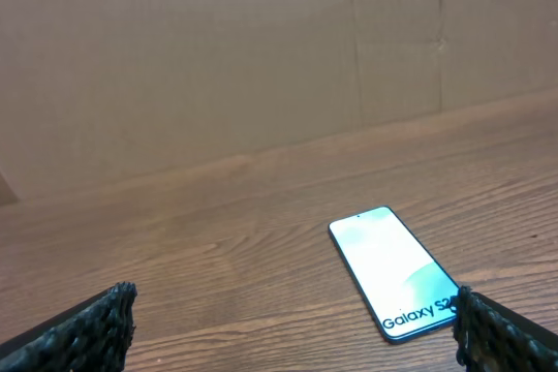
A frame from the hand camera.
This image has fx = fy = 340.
How much is the width of the phone near (408, 288)? Tell me briefly.

roughly 3 inches

Camera-to-phone near (408, 288) range? Tell me briefly.

11 inches or so.

